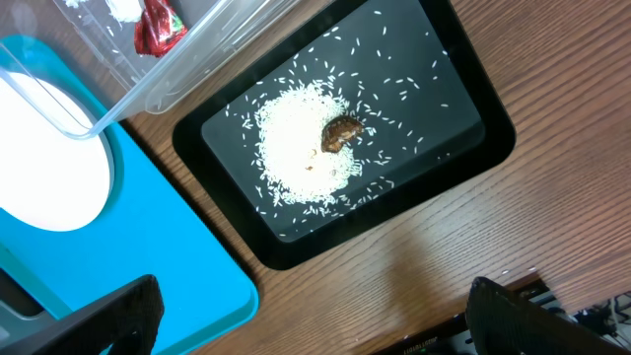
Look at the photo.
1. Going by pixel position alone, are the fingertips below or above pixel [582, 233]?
Below.
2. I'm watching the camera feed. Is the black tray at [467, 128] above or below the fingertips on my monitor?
Above.
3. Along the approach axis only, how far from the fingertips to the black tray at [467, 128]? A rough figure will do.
Approximately 22 cm.
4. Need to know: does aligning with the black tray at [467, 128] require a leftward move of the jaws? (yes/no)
no
